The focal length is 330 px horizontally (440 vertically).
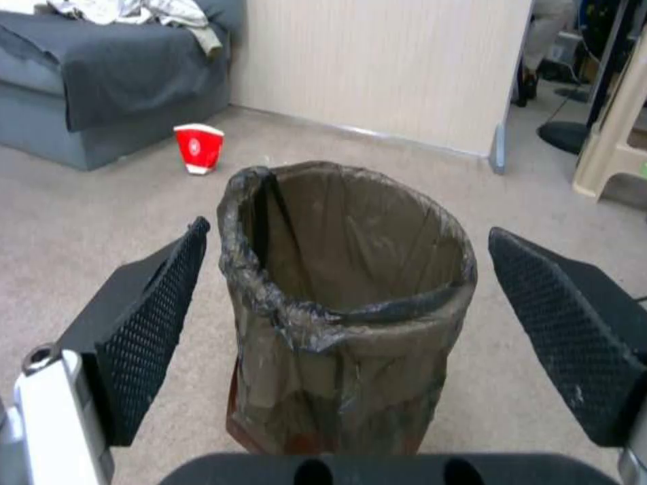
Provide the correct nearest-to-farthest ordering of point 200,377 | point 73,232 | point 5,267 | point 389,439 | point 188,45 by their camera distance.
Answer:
point 389,439, point 200,377, point 5,267, point 73,232, point 188,45

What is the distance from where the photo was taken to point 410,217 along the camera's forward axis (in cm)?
40.5

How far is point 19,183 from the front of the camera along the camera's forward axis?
87.3cm

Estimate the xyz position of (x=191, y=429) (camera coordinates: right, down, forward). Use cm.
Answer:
(-17.1, 18.2, 42.7)

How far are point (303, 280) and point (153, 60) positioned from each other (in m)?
0.922

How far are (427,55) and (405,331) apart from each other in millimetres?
1277

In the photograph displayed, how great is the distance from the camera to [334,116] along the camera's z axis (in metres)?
1.478

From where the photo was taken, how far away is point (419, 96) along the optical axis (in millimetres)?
1351

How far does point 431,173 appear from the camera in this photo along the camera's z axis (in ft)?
3.952

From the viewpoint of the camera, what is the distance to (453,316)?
9.63 inches

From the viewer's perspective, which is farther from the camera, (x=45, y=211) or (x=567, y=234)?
(x=567, y=234)

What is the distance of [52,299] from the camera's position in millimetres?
574

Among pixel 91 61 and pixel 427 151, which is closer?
pixel 91 61

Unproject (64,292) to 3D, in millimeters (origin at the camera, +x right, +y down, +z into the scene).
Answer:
(-465, 67, 591)

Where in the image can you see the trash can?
(347, 311)

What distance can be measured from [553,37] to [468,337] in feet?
6.460

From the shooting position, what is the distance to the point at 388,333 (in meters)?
0.218

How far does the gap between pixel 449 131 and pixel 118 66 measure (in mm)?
1189
